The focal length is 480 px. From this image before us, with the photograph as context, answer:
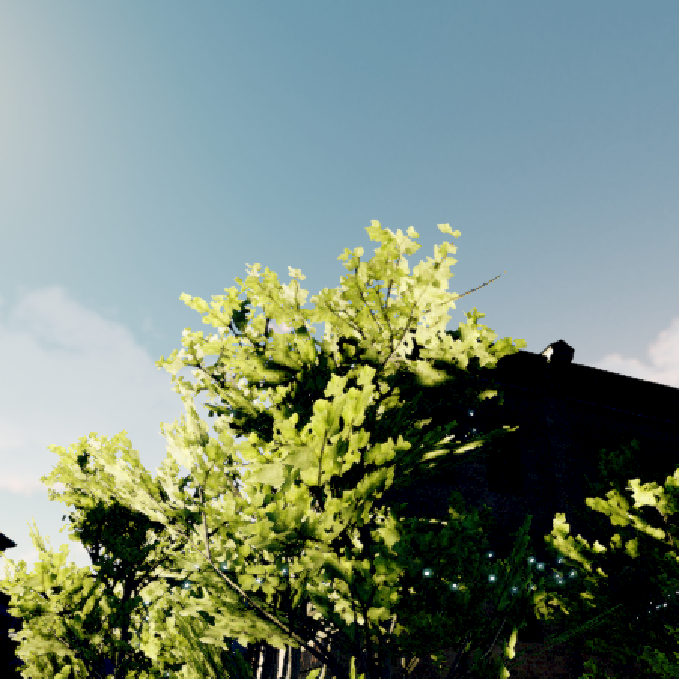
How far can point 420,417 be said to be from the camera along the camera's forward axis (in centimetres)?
666

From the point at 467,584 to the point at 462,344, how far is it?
120 inches

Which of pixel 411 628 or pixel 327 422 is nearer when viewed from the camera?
pixel 327 422

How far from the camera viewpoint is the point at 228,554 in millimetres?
4154

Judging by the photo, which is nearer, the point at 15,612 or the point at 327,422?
the point at 327,422

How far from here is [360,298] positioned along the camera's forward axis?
15.8 ft

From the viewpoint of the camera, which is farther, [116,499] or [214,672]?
[116,499]

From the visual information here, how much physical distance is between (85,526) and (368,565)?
10.0 metres

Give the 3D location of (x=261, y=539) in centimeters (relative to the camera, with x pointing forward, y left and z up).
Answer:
(312, 50, -132)

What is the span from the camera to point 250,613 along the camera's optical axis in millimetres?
4674

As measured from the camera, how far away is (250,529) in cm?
306

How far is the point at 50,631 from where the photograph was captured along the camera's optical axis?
958 cm

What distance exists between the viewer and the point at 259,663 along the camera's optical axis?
19.7 metres

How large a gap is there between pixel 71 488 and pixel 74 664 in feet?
13.4

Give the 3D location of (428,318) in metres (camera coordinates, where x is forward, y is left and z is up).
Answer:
(4.64, -0.89, 0.19)

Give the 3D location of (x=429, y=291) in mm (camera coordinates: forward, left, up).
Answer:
(4510, -872, 440)

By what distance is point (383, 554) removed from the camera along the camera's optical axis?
3211 mm

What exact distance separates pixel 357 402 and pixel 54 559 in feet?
25.0

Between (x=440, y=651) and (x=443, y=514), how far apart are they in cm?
491

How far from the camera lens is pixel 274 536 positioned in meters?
3.15

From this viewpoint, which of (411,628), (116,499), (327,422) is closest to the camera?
(327,422)

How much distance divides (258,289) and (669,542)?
6.84 m

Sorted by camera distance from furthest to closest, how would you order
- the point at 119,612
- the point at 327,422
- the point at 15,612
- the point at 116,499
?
the point at 116,499 > the point at 119,612 > the point at 15,612 > the point at 327,422
